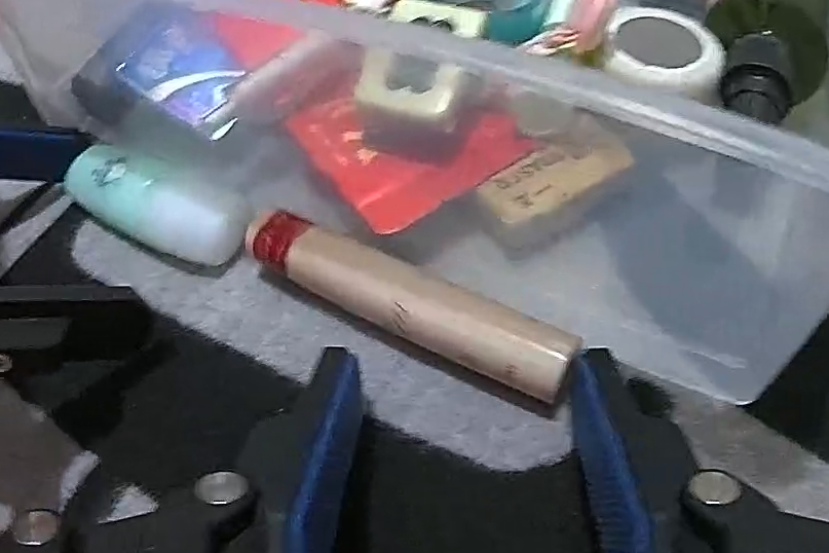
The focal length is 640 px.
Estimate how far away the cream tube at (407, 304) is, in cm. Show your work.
Physical size ≈ 1.4 cm
Edges: (395, 334), (422, 272)
Apparent size = sqrt((422 - 395)^2 + (334 - 272)^2) = 68 px
Depth = focal length * physical size / apparent size = 640 * 1.4 / 68 = 13.2 cm
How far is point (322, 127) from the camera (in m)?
0.121
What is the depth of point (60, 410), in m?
0.131
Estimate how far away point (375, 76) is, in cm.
10.2
